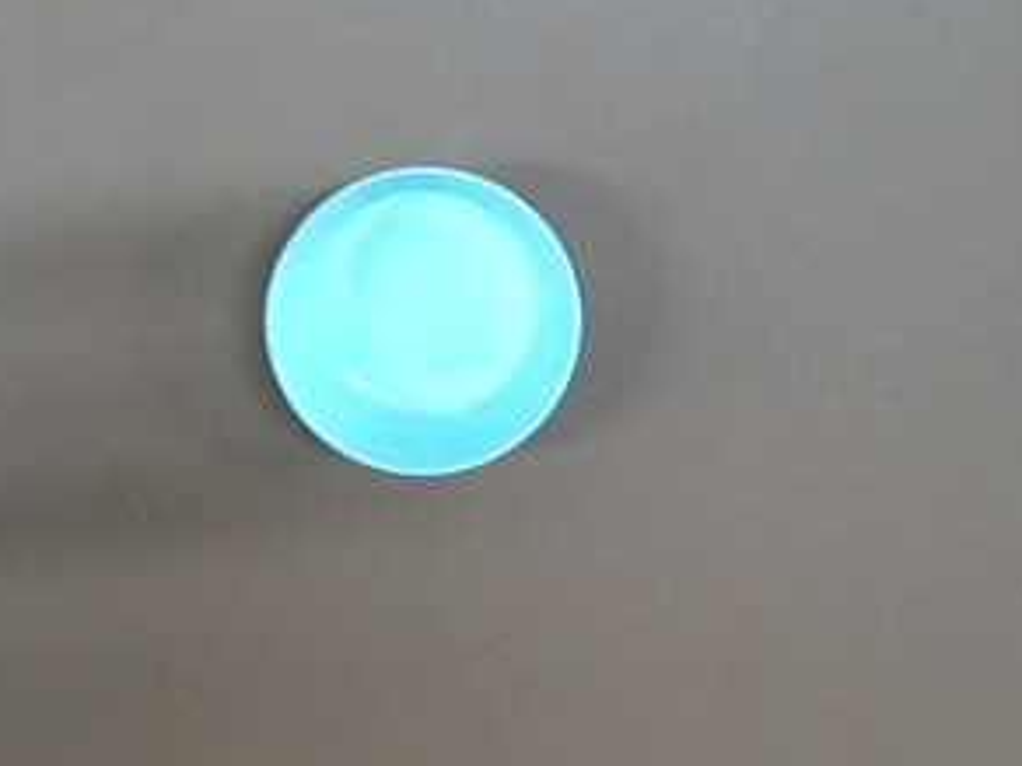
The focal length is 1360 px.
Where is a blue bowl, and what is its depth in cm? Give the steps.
Pixel: (421, 320)
Edges: (267, 321), (579, 321)
Size in the image = 579 - 267 = 312 px
Actual size ≈ 12.0 cm
Distance = focal length × actual size / size in the image = 1360 × 12.0 / 312 = 52.3 cm
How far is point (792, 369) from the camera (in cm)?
55.6
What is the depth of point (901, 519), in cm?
57.2
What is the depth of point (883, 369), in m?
0.554
